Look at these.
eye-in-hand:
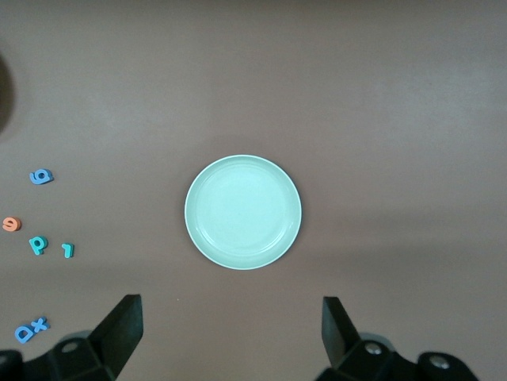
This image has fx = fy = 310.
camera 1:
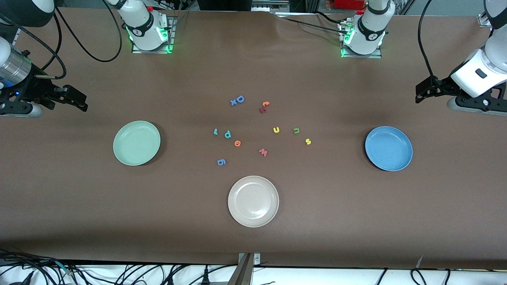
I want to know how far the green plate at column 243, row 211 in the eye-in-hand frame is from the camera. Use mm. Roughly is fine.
roughly 541 mm
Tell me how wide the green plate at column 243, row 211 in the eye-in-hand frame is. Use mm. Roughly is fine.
roughly 201 mm
